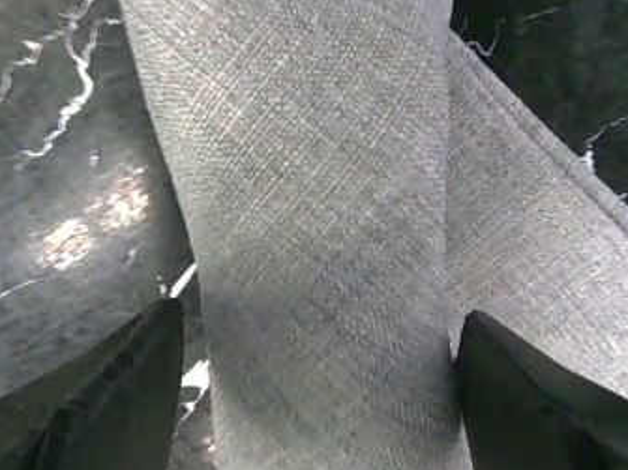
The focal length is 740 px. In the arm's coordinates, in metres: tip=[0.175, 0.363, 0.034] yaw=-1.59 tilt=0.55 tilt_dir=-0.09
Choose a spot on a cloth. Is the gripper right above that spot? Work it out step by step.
Cloth: at (373, 193)
Where the gripper would land: (311, 326)
Error right in the picture ≈ 0.011 m
Error up in the picture ≈ 0.030 m
Picture right, in the arm's axes = (cos(yaw), sin(yaw)) = (cos(-1.59), sin(-1.59)) = (-0.019, -1.000)
Picture up, in the arm's axes = (-sin(yaw), cos(yaw)) = (1.000, -0.019)
Move = error right × picture right + error up × picture up = 0.011 × (-0.019, -1.000) + 0.030 × (1.000, -0.019) = (0.030, -0.012) m
Goal = tip + move = (0.175, 0.363) + (0.030, -0.012) = (0.205, 0.351) m
Length of the move = √(0.030² + (-0.012)²) = 0.032 m
Lined up (within 0.02 m)? 0.032 ≥ 0.02, so no
